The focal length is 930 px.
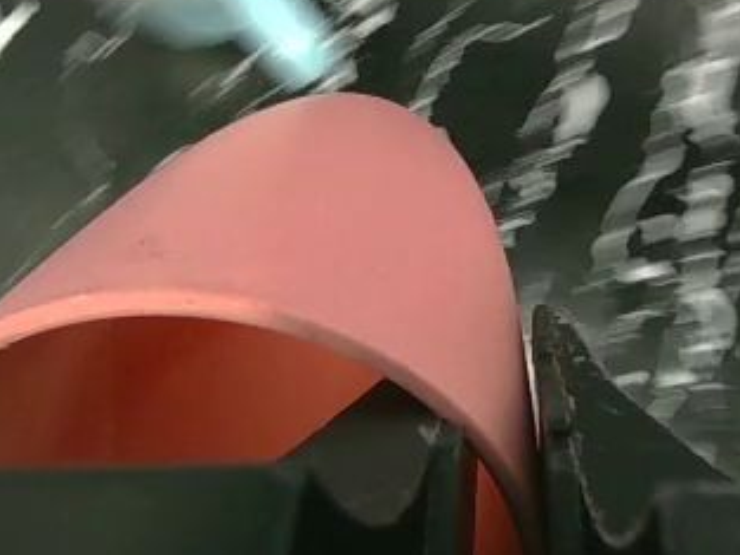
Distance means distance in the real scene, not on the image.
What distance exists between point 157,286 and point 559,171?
1.068ft

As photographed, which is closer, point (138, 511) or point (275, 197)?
point (138, 511)

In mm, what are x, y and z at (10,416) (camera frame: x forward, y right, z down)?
(135, -48, 18)

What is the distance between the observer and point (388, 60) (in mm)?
397

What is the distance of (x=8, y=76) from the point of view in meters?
0.394

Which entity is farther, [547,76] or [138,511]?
[547,76]

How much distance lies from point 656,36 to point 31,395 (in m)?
0.339

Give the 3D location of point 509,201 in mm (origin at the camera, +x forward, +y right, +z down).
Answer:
(400, 61, -33)

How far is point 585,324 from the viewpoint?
403 millimetres

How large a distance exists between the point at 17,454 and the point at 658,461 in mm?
94

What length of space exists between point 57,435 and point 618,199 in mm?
305

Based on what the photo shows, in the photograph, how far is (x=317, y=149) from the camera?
131mm

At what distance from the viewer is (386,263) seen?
4.30 inches

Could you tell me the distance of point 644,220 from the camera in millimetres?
402

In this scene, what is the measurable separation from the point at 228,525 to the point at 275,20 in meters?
0.278

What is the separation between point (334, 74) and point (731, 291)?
20.3 cm

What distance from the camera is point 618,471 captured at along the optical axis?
0.256 feet

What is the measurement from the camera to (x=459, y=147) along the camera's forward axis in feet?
1.308

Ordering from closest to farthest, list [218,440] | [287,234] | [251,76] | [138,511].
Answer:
[138,511], [287,234], [218,440], [251,76]

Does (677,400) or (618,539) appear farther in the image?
(677,400)

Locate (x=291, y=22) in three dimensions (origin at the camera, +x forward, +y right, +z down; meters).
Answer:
(0.299, -0.025, -0.082)

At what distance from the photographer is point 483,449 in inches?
3.86

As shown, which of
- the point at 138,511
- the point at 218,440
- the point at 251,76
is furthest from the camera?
the point at 251,76
